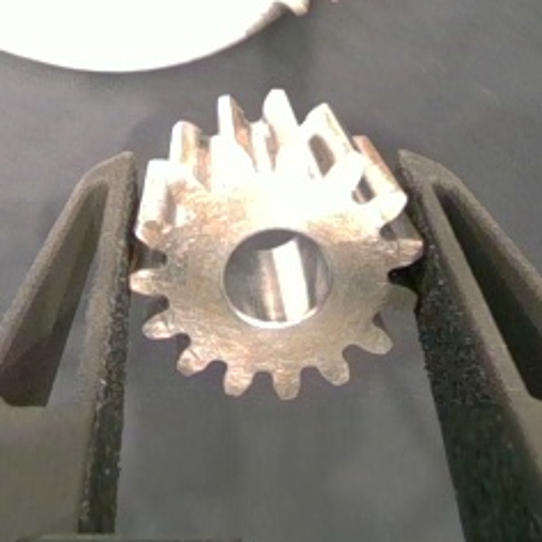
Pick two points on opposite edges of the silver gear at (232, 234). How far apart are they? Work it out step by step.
Physical span ≈ 3.7 cm
Endpoints: (140, 204), (393, 288)
Span in pixels = √((393 - 140)² + (288 - 204)²) = 267 px
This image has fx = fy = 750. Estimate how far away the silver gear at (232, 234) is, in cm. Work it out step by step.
Depth = focal length × physical span / span in pixels = 750 × 3.7 / 267 = 10.4 cm
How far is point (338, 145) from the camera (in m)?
0.102
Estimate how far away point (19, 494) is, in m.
0.066
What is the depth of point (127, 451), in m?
0.227
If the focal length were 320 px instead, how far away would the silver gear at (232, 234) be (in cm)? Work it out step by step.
Depth = focal length × physical span / span in pixels = 320 × 3.7 / 267 = 4.4 cm
